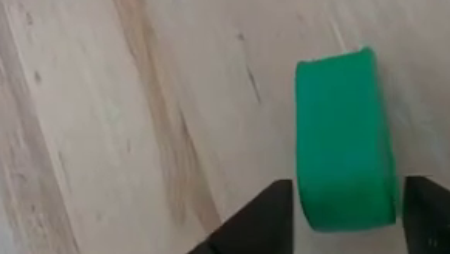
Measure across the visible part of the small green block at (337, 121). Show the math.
Actual span ≈ 3.7 cm
Edges: (327, 57), (355, 231)
Apparent span = √((355 − 327)² + (231 − 57)²) = 176 px
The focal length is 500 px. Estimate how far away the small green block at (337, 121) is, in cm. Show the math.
Distance = focal length × actual span ÷ apparent span = 500 × 3.7 ÷ 176 = 10.5 cm
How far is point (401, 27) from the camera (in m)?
0.118
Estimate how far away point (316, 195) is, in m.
0.099
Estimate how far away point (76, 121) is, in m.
0.146
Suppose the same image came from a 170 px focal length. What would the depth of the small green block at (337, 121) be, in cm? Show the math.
Distance = focal length × actual span ÷ apparent span = 170 × 3.7 ÷ 176 = 3.6 cm
